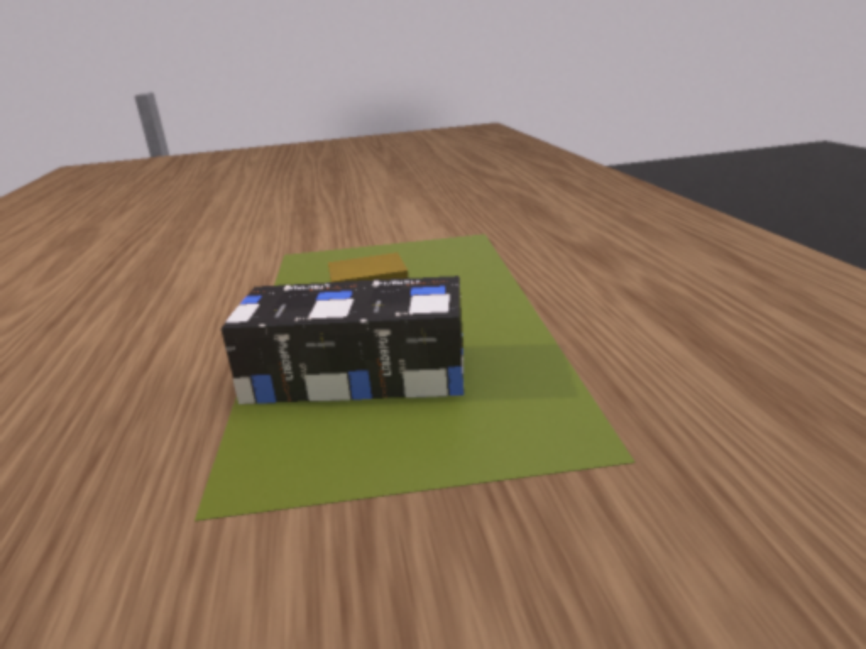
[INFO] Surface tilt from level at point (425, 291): 0 degrees
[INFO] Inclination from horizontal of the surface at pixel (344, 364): 90 degrees
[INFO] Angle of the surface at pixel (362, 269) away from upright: 88 degrees
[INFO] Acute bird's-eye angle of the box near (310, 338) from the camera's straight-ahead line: 86 degrees
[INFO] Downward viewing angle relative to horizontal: 25 degrees
